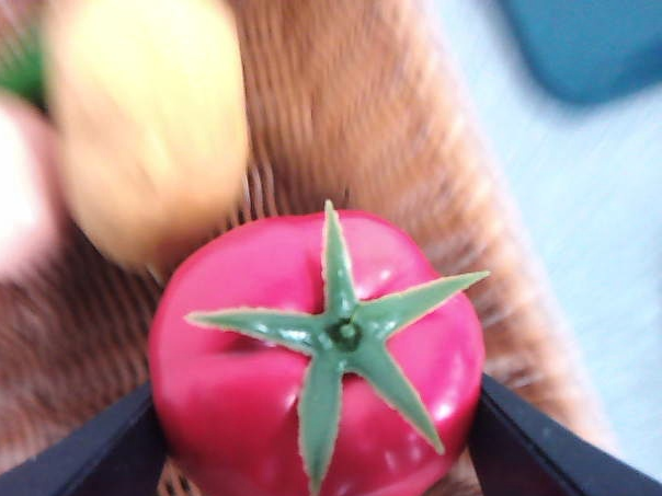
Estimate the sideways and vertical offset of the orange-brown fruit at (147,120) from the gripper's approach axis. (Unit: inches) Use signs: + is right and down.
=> -1.9, -2.3
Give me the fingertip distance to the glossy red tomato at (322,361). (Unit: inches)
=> 0.7
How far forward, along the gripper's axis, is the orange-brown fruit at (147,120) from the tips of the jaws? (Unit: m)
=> 0.041
